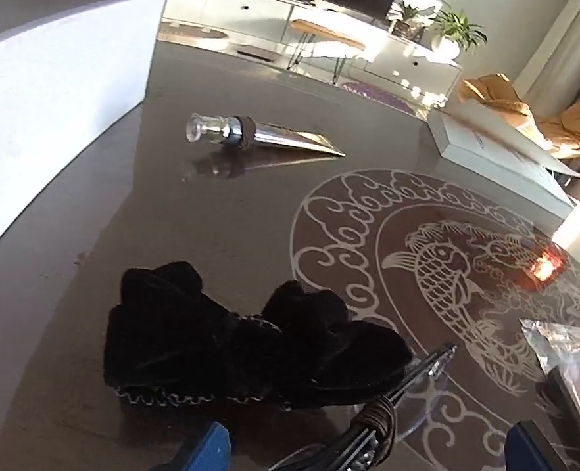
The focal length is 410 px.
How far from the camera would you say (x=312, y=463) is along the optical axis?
0.401 ft

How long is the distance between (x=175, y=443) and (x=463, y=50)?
120.63 inches

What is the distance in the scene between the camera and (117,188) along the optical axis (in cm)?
23.1

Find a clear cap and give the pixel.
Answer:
(209, 128)

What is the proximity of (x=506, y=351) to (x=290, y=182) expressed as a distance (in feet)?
0.604

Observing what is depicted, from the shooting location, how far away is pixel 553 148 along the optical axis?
1.794 m

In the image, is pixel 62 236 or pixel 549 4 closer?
pixel 62 236

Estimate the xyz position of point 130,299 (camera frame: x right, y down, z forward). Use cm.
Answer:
(-5.5, 2.0, 13.1)

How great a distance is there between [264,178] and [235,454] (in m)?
0.193

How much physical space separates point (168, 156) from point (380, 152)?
20.6 cm

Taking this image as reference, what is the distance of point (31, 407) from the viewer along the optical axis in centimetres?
11.9

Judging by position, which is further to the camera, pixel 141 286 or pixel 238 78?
pixel 238 78

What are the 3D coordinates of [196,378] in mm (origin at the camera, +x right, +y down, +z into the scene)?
(-31, 44, 122)

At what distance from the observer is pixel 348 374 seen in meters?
0.129

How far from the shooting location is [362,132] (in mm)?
415

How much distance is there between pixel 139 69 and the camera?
28.9cm

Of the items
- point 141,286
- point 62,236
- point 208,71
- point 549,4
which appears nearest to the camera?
point 141,286

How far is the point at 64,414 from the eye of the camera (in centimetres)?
12.3
